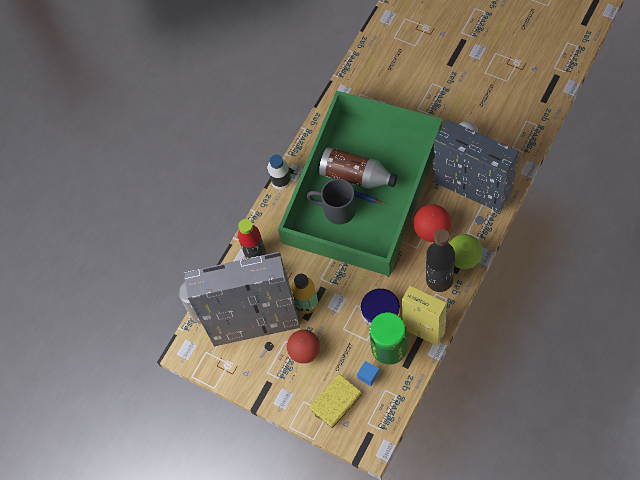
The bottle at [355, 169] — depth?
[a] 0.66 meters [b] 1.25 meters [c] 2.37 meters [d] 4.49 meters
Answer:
c
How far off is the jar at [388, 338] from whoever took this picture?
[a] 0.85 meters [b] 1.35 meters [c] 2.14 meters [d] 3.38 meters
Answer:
c
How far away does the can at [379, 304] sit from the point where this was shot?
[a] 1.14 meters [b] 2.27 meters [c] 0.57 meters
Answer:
b
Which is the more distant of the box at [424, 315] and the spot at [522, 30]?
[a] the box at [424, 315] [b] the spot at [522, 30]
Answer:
b
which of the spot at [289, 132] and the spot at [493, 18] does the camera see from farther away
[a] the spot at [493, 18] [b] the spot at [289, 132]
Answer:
b
